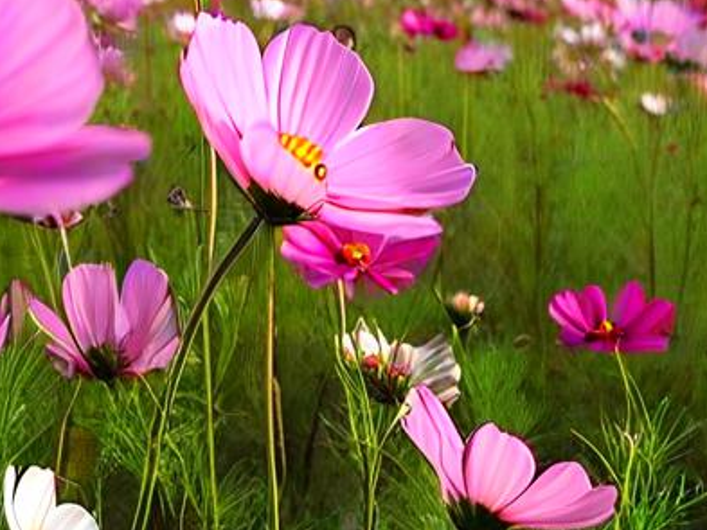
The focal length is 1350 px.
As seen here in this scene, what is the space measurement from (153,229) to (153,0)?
155 cm

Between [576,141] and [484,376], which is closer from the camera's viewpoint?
[484,376]

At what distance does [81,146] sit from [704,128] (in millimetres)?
1939

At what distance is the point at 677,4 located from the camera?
234 cm

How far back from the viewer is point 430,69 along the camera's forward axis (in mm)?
2535

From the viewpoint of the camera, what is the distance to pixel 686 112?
2.21 metres

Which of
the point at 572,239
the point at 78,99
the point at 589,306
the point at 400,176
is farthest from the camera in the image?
the point at 572,239

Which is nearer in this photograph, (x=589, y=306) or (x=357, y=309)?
(x=589, y=306)

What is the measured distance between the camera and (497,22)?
3.32 m

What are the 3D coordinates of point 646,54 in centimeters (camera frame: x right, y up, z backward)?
(45, 32, -204)

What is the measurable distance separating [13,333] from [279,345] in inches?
17.1

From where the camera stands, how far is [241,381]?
4.47ft

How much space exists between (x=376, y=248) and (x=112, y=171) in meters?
0.58

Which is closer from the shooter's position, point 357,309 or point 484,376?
point 484,376

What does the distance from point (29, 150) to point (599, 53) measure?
2355mm

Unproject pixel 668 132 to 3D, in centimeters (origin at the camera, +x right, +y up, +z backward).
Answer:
(52, 22, -223)

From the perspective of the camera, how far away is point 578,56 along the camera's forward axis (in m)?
2.60

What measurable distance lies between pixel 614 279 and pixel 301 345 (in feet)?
1.60

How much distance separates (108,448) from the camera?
938mm

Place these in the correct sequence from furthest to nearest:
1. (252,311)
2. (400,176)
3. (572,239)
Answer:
(572,239) → (252,311) → (400,176)

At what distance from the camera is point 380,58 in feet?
7.67

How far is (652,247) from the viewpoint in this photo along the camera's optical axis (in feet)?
5.26

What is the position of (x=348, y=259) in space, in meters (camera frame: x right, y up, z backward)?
(0.00, 0.00, -0.81)
